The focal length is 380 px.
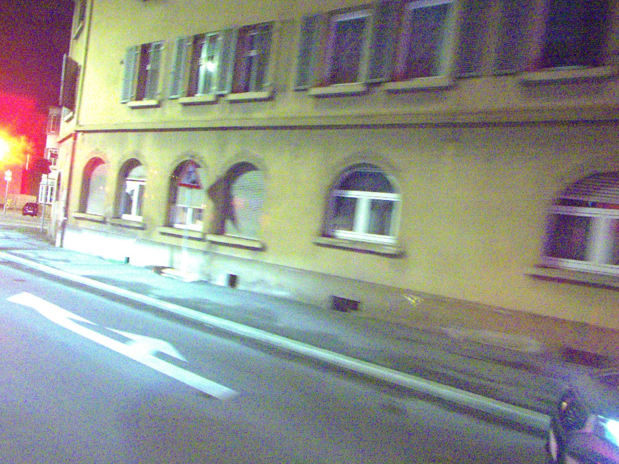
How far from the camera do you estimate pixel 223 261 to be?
367 inches

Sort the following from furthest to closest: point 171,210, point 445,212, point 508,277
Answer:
point 171,210
point 445,212
point 508,277

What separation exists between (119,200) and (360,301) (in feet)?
26.8

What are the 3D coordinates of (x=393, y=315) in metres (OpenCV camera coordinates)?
(1.60, 1.54, 7.38)

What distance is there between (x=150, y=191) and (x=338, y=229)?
222 inches

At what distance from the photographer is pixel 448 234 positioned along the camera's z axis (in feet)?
23.3

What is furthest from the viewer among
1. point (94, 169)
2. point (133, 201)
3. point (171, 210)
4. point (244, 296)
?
point (94, 169)

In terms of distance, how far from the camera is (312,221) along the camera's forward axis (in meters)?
8.33

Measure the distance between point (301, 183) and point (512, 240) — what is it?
426cm

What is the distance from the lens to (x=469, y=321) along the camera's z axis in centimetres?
679

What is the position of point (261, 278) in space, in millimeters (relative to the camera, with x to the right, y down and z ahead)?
(-1114, 1028, 8772)

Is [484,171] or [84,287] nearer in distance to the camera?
[484,171]

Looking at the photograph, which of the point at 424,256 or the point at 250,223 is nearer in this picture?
the point at 424,256

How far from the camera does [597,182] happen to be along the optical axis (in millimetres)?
6383

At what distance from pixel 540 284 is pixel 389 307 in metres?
2.53

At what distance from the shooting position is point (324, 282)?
317 inches

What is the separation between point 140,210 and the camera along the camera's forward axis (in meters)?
11.4

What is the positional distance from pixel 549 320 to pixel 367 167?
4188mm

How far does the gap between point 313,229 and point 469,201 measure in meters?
3.11

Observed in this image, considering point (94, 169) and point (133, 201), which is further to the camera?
point (94, 169)

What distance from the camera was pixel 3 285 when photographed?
22.1ft

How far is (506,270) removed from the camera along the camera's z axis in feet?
21.9

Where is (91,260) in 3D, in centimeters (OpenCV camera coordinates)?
(-630, 80, 1074)
